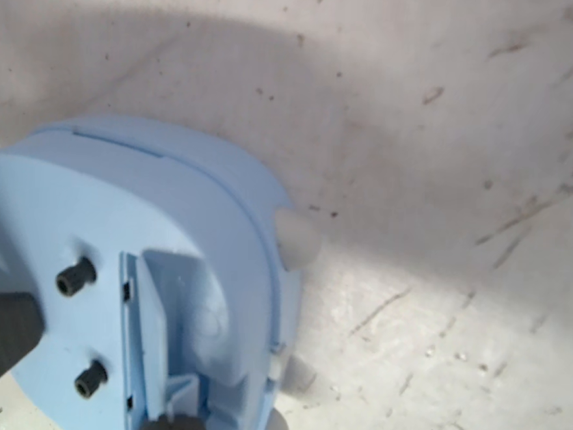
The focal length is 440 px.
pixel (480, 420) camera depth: 12.1 cm
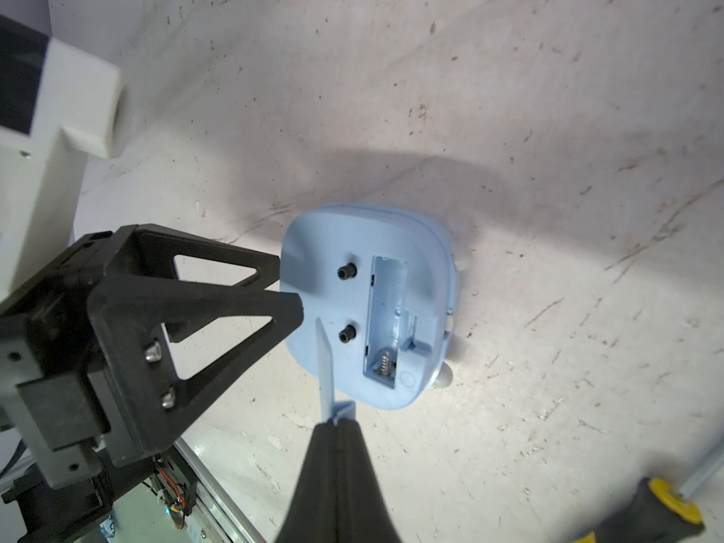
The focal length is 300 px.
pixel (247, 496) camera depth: 31.4 cm
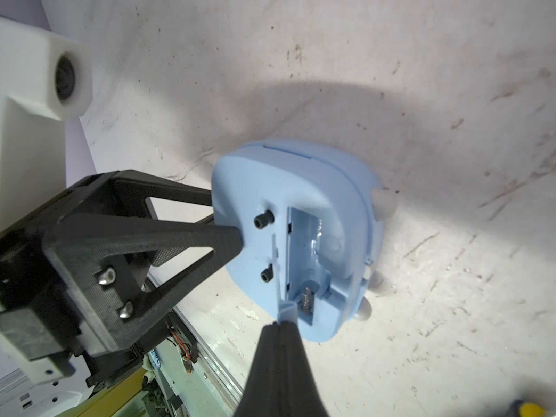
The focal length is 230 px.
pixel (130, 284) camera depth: 12.1 cm
